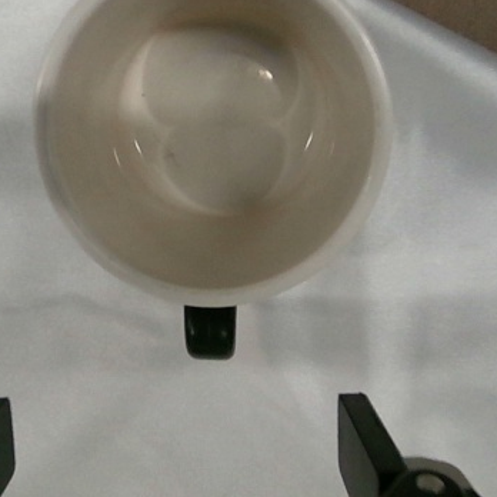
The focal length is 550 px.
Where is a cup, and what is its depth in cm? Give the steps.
Pixel: (214, 103)
Opposite edges: (83, 245), (341, 0)
Apparent size = sqrt((341 - 83)**2 + (245 - 0)**2) = 356 px
Real size ~ 13.7 cm
Distance from the camera = focal length * real size / apparent size = 550 * 13.7 / 356 = 21.2 cm
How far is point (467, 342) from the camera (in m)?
0.245
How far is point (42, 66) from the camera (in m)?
0.230
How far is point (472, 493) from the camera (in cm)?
10.3
